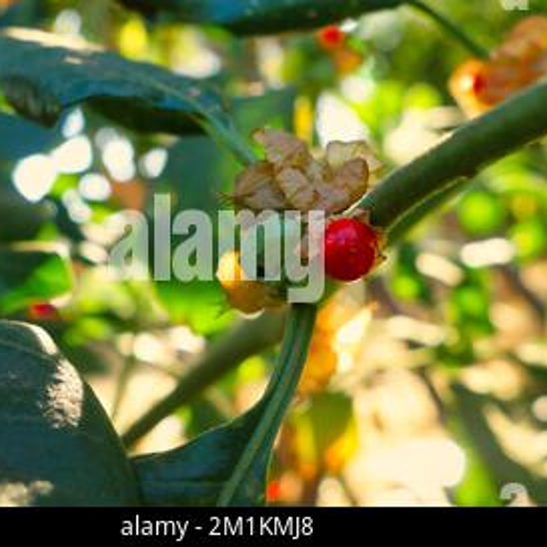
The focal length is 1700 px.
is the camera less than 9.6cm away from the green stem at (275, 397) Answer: No.
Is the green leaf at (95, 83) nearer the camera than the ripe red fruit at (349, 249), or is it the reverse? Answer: It looks like the ripe red fruit is nearer.
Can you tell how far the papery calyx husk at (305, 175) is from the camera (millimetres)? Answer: The depth is 184mm.
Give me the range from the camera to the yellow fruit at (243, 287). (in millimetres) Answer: Maybe 184mm.
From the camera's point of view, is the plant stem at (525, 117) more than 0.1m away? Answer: Yes.
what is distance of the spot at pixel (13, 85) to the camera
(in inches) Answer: The camera is 8.6in from the spot at pixel (13, 85).
